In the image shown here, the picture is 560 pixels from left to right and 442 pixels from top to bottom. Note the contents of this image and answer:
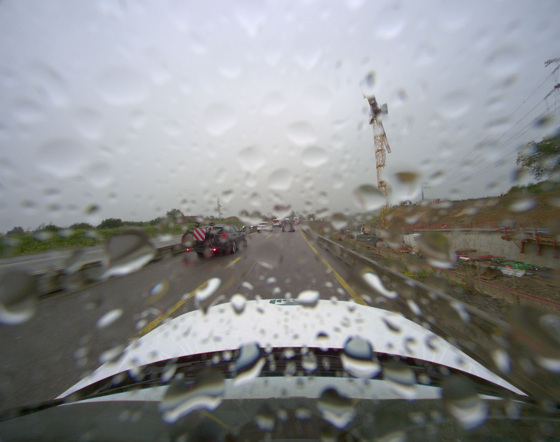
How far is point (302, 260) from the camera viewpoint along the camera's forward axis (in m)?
7.98

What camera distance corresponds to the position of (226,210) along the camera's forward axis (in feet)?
28.0

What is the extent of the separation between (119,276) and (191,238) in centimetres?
248

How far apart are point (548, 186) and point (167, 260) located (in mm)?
60484

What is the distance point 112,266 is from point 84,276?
2.96 feet

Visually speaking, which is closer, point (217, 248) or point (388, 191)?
point (217, 248)

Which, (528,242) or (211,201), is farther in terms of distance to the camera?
(528,242)

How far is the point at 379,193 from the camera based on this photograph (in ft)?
173

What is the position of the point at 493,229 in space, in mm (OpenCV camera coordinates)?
(33845, 1597, 33820)

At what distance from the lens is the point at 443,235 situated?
46652mm

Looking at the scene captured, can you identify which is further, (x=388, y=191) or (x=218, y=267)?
(x=388, y=191)

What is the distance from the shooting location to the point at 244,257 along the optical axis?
8.87 m

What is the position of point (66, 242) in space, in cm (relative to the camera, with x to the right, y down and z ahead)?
(-2032, 205, 1960)

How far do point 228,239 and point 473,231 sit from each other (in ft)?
156

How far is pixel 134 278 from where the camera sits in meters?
7.20

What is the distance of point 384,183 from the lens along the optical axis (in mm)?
51404

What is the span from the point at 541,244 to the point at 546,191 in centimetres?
1871

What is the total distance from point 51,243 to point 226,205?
2072 centimetres

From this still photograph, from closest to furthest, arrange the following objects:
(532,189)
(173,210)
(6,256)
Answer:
(173,210)
(6,256)
(532,189)

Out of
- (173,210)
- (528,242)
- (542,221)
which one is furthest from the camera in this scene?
(542,221)

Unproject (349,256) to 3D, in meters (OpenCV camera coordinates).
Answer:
(2.09, 1.16, 6.64)

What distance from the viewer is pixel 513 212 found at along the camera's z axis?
38.0m

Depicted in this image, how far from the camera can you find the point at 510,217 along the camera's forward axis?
3661cm
